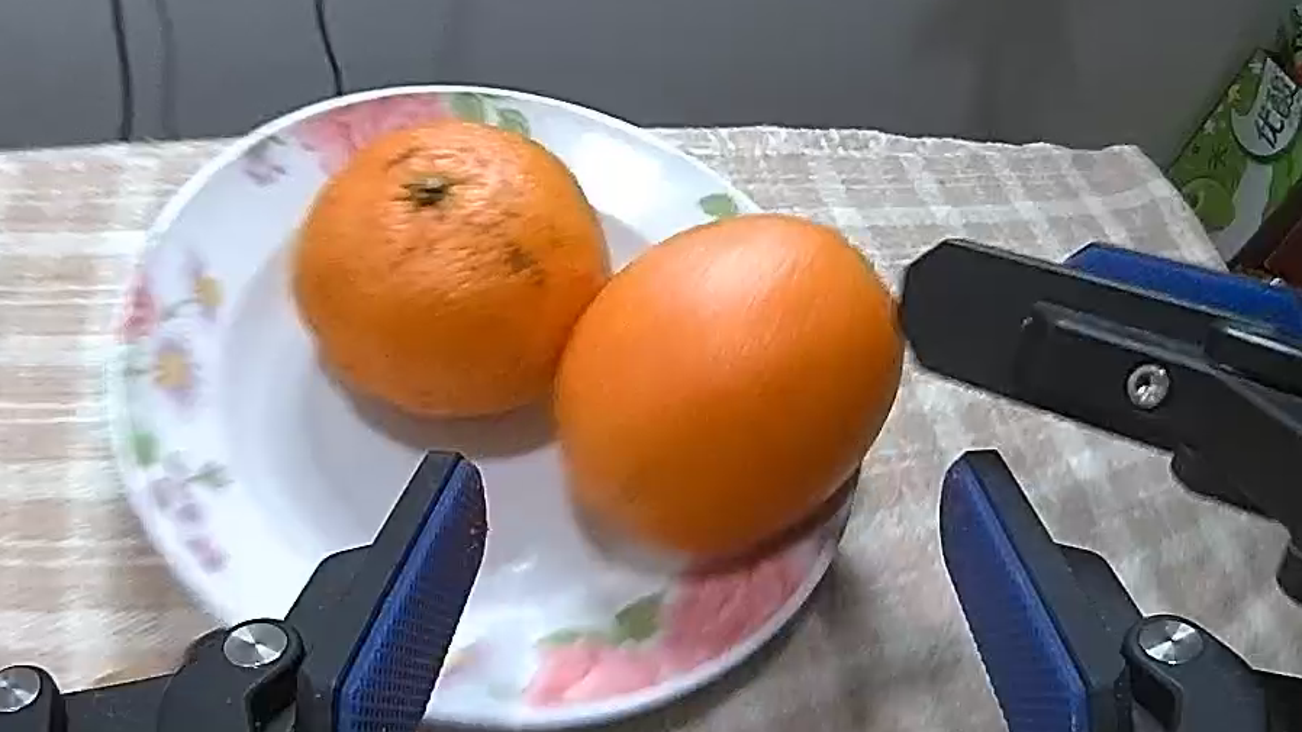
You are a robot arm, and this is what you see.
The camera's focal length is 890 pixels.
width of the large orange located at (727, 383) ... 7 centimetres
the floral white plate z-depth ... 17 centimetres
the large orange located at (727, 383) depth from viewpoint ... 16 centimetres
